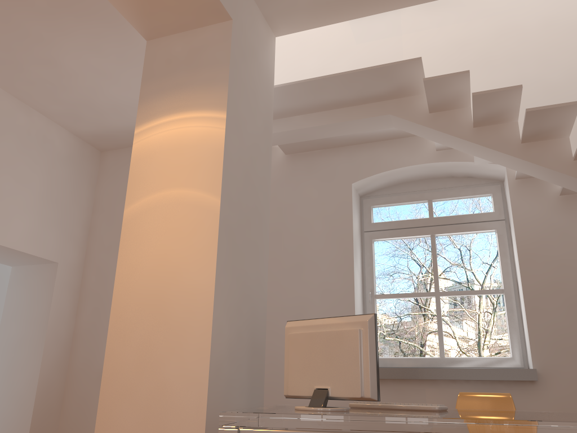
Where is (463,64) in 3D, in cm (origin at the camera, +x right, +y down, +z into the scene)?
(160, -139, 457)

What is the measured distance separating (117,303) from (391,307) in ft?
13.6

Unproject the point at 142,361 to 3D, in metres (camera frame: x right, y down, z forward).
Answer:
(-0.75, 0.74, 2.56)

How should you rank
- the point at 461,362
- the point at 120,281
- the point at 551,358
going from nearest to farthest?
1. the point at 120,281
2. the point at 551,358
3. the point at 461,362

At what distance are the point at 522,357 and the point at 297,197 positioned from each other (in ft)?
7.62

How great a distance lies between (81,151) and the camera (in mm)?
5493

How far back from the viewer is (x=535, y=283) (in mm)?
3798

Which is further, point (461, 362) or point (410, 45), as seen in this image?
point (410, 45)

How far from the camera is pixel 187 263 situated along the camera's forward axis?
265 cm

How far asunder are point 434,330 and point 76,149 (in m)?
4.56

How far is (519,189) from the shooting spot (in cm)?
406

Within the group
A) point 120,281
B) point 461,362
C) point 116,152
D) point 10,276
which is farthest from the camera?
point 116,152

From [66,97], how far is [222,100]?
2517 mm

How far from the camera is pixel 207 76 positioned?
3.02 m

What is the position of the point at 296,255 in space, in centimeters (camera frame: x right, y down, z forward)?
(7, 35, 455)

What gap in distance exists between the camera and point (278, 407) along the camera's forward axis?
239 cm

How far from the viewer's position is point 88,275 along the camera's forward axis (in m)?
5.30

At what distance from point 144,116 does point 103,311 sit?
2.73 m

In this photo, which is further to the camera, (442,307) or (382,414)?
(442,307)

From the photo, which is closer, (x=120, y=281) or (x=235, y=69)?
(x=120, y=281)

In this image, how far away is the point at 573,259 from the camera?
3.76 m

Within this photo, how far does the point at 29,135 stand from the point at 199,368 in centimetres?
352

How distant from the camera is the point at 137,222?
2853 millimetres
